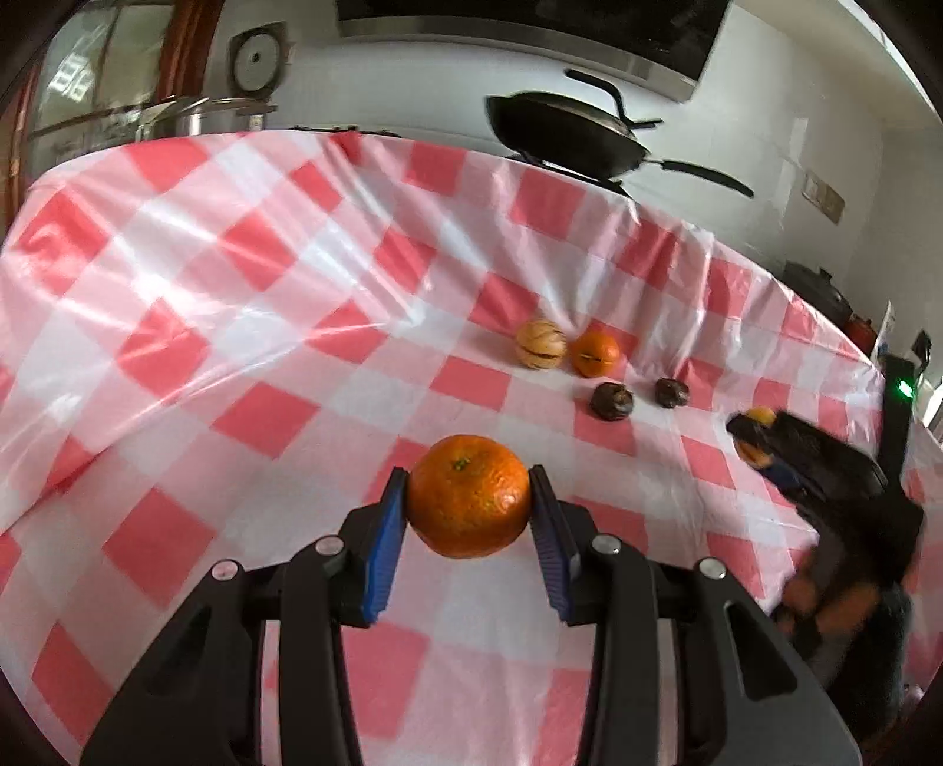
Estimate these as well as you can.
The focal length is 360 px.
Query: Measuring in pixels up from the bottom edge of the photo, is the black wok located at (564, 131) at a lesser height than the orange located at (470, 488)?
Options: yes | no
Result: no
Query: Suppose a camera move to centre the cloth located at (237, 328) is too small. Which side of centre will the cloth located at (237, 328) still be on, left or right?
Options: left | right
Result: left
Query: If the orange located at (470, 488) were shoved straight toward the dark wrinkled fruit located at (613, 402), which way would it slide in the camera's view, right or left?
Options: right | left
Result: right
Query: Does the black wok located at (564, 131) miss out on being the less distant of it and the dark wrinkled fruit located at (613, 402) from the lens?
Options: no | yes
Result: yes
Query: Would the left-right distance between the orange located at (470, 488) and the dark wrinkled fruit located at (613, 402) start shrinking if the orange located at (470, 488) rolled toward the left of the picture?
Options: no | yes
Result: no
